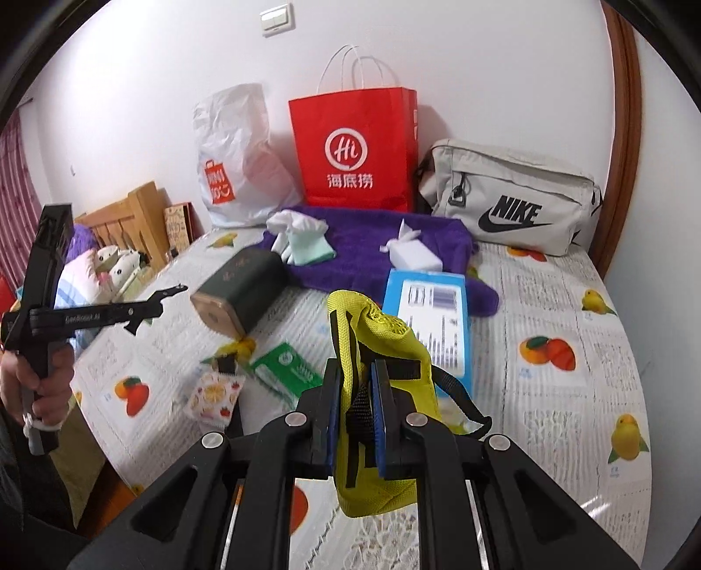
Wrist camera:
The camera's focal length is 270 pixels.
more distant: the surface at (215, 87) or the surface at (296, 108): the surface at (215, 87)
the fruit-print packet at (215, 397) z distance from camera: 25 cm
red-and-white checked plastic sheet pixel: not in frame
